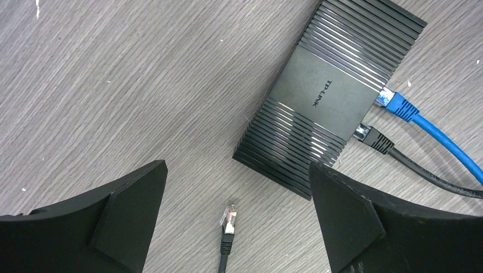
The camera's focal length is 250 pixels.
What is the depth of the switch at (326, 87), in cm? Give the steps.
Actual span ≈ 6.4 cm
Endpoints: (285, 64), (367, 111)
Span in the image = √((367 - 285)² + (111 - 64)²) = 95 px
Distance = focal length × actual span / span in the image = 250 × 6.4 / 95 = 16.8 cm
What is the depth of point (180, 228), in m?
0.216
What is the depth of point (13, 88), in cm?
20.2
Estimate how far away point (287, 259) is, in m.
0.216
